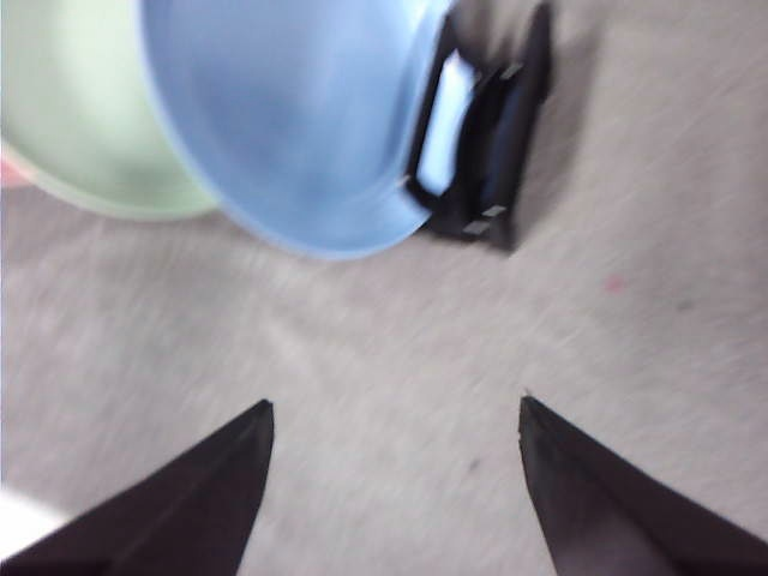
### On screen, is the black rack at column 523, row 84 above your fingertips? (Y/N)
Y.

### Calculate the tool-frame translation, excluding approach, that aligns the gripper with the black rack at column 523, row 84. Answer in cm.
To center the black rack at column 523, row 84 on the tool axis, the gripper moves 6.4 cm right and 6.8 cm up.

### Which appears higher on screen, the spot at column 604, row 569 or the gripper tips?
In the 2D image, the gripper tips appear higher than the spot at column 604, row 569.

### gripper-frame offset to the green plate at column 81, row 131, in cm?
The gripper should go 18.2 cm left, 4.2 cm up and 22.4 cm forward.

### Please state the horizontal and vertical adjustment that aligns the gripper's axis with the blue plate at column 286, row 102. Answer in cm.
To line the gripper up with the blue plate at column 286, row 102 in its own frame, it should move 5.8 cm left and 5.9 cm up.

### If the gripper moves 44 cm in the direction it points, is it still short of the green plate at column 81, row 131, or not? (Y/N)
N

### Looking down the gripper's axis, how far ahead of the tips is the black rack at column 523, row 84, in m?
Roughly 0.183 m ahead of the tips.

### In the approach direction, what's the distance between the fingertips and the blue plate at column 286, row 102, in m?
That'd be 0.201 m.

